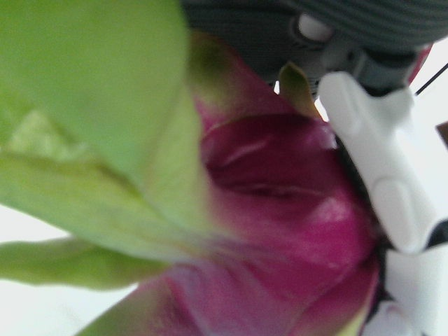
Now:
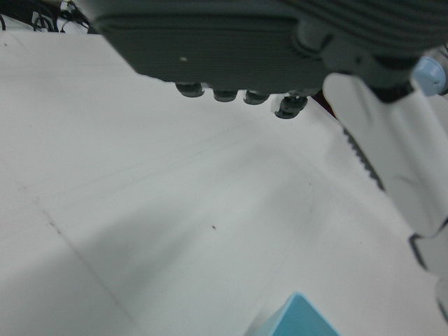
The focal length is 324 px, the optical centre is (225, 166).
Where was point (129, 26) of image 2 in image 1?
moved
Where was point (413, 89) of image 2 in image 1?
on the gripper
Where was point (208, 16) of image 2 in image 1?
moved
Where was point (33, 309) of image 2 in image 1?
out of view
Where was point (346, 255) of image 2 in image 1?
hidden
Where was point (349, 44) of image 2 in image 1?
on the gripper
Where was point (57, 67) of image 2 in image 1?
out of view
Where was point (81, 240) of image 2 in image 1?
out of view
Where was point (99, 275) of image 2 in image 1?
out of view
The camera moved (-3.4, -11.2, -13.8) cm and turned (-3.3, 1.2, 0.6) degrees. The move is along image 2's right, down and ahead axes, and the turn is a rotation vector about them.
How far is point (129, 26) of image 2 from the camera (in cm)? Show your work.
Match in image 1: it moved, so can't triangulate
Depth ≈ 11.0 cm
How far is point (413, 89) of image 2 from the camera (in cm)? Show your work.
Match in image 1: it moves with the camera, so can't triangulate
Depth ≈ 8.2 cm
